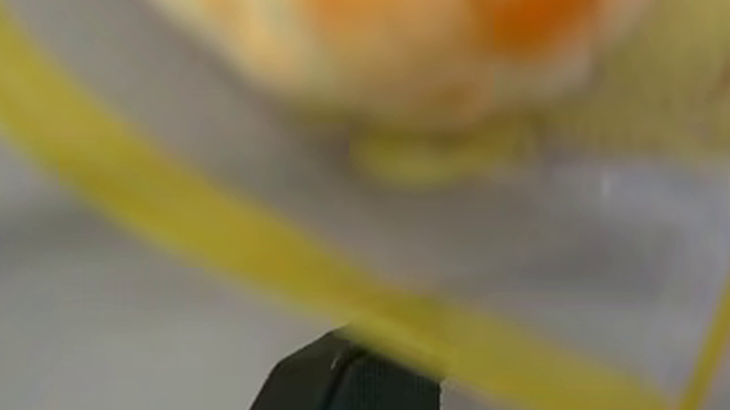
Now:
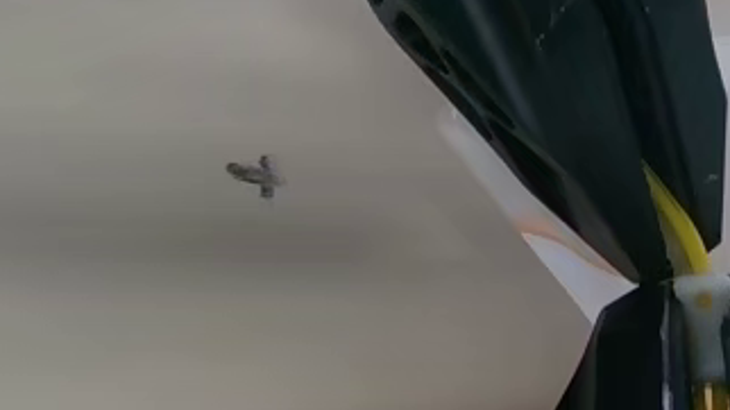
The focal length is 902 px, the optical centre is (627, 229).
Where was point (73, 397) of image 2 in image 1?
out of view
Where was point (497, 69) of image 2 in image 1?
moved
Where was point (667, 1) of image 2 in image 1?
moved
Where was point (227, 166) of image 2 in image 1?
out of view
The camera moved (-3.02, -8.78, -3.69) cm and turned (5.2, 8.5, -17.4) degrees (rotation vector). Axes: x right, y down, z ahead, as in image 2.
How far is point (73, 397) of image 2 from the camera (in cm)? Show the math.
Same point in image 1: out of view, so can't triangulate
Depth by eye ~ 12.1 cm
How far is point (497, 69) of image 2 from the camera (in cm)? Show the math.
Same point in image 1: it moved, so can't triangulate
Depth by eye ~ 8.9 cm
